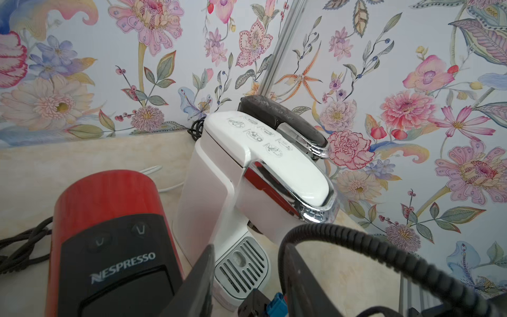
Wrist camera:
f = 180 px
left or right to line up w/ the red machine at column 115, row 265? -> left
